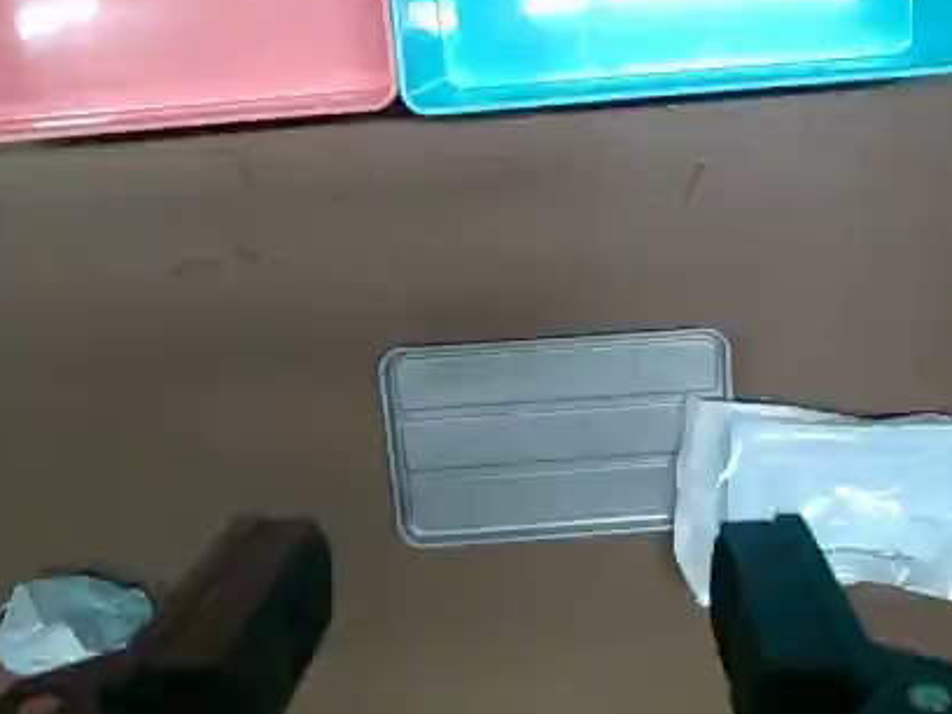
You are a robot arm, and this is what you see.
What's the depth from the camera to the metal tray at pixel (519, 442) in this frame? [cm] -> approximately 62.6 cm
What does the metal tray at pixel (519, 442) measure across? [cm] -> approximately 14.5 cm
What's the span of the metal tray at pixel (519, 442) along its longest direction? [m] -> approximately 0.204 m
